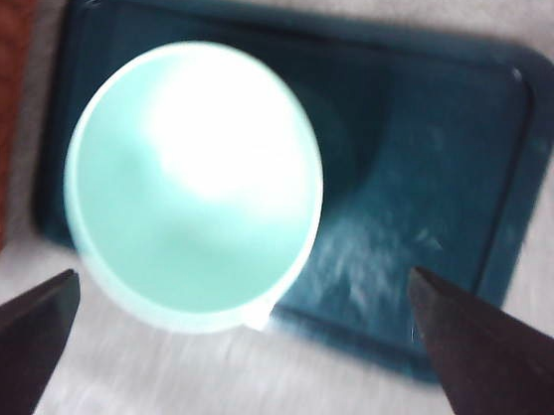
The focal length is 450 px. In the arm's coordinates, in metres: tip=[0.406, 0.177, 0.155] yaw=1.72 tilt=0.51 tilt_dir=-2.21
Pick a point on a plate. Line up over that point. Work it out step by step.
Plate: at (435, 188)
Going straight down, the gripper lands at: (308, 242)
Gap right in the image ~ 0.050 m
Gap up in the image ~ 0.024 m
Image right, in the arm's axes = (cos(yaw), sin(yaw)) = (cos(1.72), sin(1.72)) = (-0.149, 0.989)
Image up, in the arm's axes = (-sin(yaw), cos(yaw)) = (-0.989, -0.149)
Move = gap right * image right + gap up * image up = 0.050 * (-0.149, 0.989) + 0.024 * (-0.989, -0.149) = (-0.031, 0.046) m
Target = tip + move = (0.406, 0.177) + (-0.031, 0.046) = (0.375, 0.223) m
Distance to move = sqrt((-0.031)**2 + 0.046**2) = 0.055 m
Already lined up (within 0.02 m)? 0.055 >= 0.02, so no
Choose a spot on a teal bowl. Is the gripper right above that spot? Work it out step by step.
Teal bowl: at (191, 188)
Going straight down, the gripper lands at: (308, 242)
Gap right in the image ~ -0.074 m
Gap up in the image ~ 0.020 m
Image right, in the arm's axes = (cos(yaw), sin(yaw)) = (cos(1.72), sin(1.72)) = (-0.149, 0.989)
Image up, in the arm's axes = (-sin(yaw), cos(yaw)) = (-0.989, -0.149)
Move = gap right * image right + gap up * image up = -0.074 * (-0.149, 0.989) + 0.020 * (-0.989, -0.149) = (-0.009, -0.076) m
Target = tip + move = (0.406, 0.177) + (-0.009, -0.076) = (0.397, 0.101) m
Distance to move = sqrt((-0.009)**2 + (-0.076)**2) = 0.077 m
Lined up (within 0.02 m)? 0.077 >= 0.02, so no
